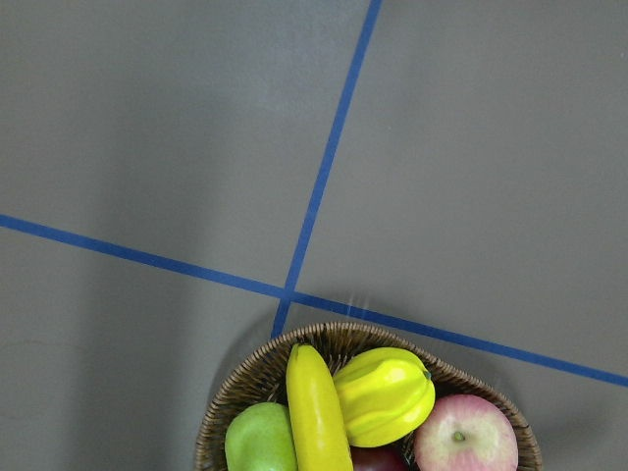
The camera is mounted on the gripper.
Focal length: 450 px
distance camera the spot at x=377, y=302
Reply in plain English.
Roughly 42.5 cm from the viewpoint.
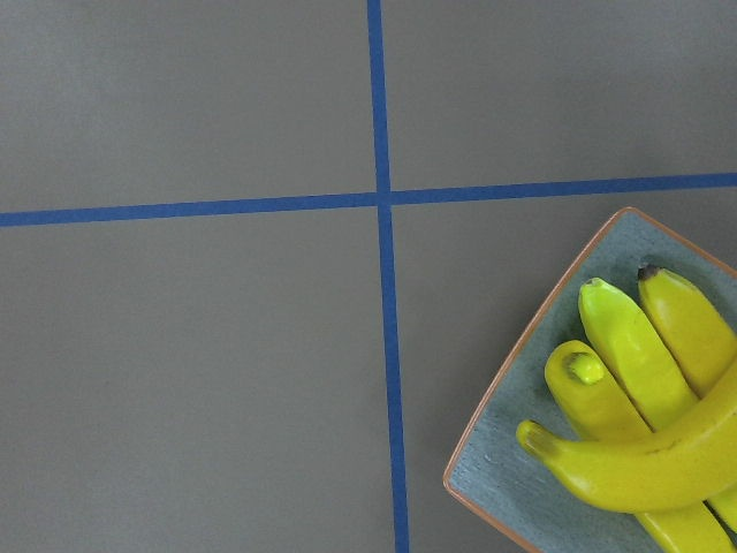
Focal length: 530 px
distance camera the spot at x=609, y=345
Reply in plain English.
Roughly 32.1 cm from the viewpoint.
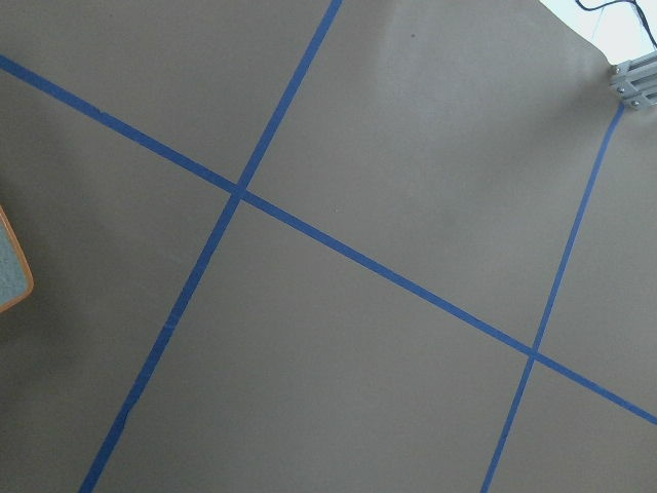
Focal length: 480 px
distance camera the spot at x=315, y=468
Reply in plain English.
Roughly 47.2 cm from the viewpoint.
